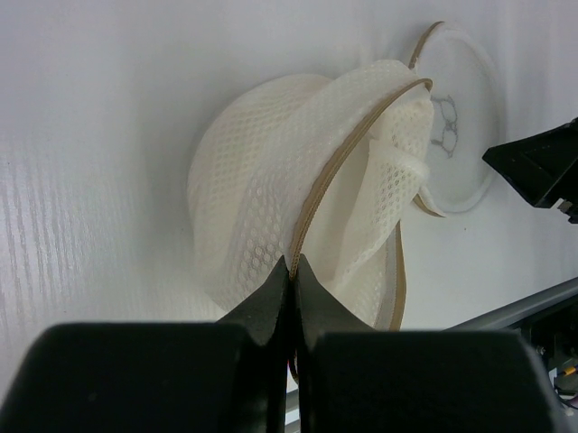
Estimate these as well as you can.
the point at (219, 41) further than 50 centimeters from cam
True or false? false
How big is the depth gap between the point at (512, 49) and the point at (146, 153), in cm? ~15.9 centimeters
Work out how far the point at (524, 97) is from the camera's viewpoint. Answer in cm. ~37.5 centimeters
Report the depth value at the point at (35, 86). Answer in cm. ~17.5 centimeters
What is the depth value of the point at (191, 341), in cm? ~3.4 centimeters
How far from the camera would you say the point at (62, 286) is, in cm? ~18.5 centimeters
What distance separates the point at (512, 49) from the point at (524, 97), in cm? ~5.2 centimeters
